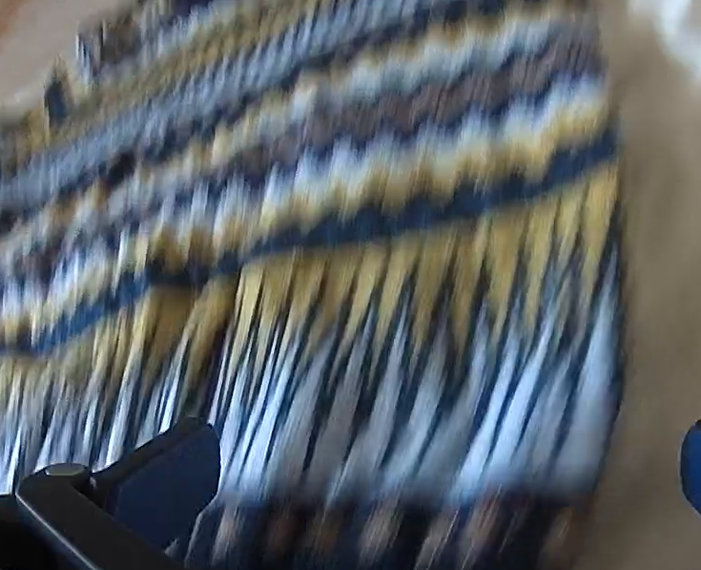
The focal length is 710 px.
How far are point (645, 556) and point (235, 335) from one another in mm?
143

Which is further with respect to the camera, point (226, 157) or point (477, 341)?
point (226, 157)

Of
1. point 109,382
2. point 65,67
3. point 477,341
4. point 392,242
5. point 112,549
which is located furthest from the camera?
point 65,67

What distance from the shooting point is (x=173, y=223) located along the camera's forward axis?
284mm

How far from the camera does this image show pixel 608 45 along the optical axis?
0.776ft

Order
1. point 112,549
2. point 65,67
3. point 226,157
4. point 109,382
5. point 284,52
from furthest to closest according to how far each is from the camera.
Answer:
point 65,67 → point 284,52 → point 226,157 → point 109,382 → point 112,549

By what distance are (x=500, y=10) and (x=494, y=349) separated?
0.496ft

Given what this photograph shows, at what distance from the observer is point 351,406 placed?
184 millimetres

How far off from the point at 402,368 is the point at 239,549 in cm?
6.3

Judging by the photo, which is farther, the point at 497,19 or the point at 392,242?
the point at 497,19

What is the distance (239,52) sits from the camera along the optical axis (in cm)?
38.6

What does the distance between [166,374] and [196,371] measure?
0.01 meters

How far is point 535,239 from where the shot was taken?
0.624 ft

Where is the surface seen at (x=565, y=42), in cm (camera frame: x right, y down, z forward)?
(7.3, -8.4, 22.9)

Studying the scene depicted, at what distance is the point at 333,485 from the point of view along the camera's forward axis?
173mm

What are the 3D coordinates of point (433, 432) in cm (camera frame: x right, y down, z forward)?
(2.0, 3.6, 17.1)

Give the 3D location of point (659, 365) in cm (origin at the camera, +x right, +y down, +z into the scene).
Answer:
(7.3, 2.0, 15.7)

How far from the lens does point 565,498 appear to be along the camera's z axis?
130mm

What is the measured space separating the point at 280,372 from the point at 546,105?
117 millimetres

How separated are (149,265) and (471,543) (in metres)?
0.18

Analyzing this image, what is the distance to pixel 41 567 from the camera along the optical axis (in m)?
0.08

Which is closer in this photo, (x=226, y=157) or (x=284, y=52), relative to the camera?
(x=226, y=157)

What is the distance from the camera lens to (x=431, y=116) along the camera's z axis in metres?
0.25
